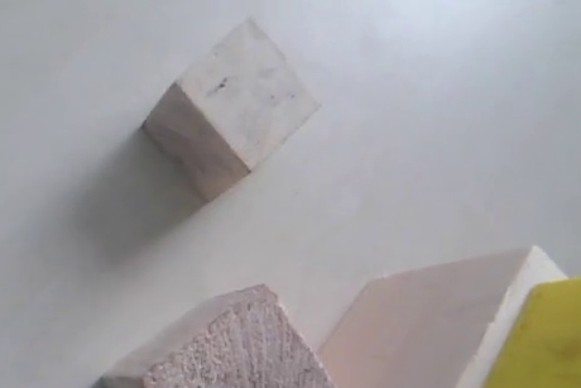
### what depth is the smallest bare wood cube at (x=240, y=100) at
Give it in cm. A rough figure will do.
20

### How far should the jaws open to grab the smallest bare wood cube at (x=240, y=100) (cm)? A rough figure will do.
5

